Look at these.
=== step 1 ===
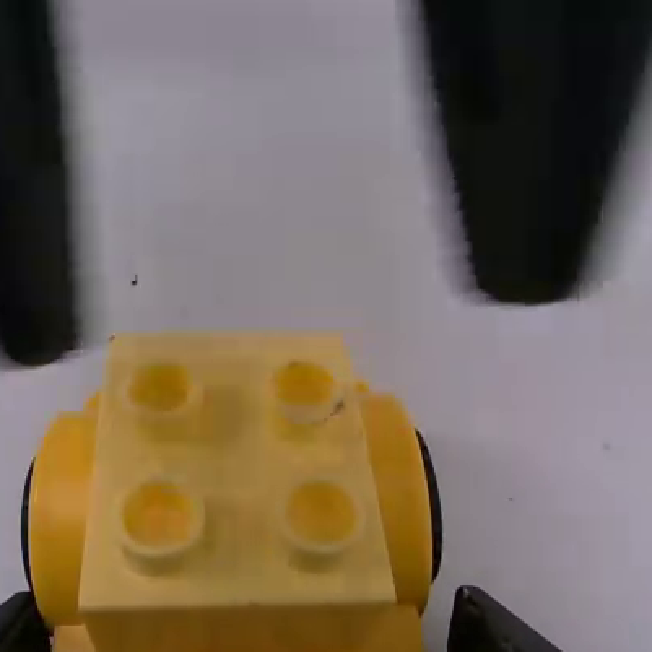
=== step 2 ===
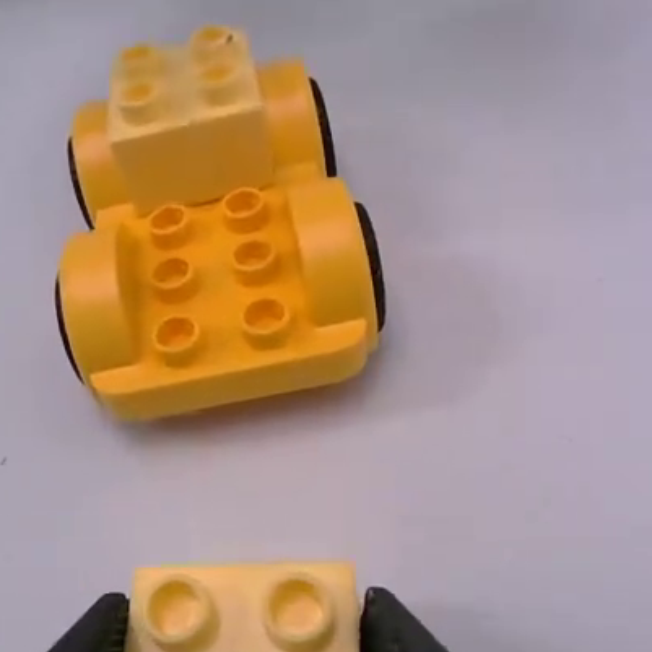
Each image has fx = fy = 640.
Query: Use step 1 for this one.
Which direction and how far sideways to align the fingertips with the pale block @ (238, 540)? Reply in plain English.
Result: The TCP must translate sideways to align with the pale block @ (238, 540), by 0.1 centimeters left.
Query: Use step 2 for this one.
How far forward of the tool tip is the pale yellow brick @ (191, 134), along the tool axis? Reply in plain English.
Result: The gripper's remaining advance to be level with the pale yellow brick @ (191, 134) is 6.6 centimeters.
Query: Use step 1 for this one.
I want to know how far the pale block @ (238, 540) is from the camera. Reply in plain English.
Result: From the lens, the pale block @ (238, 540) is about 7.2 centimeters away.
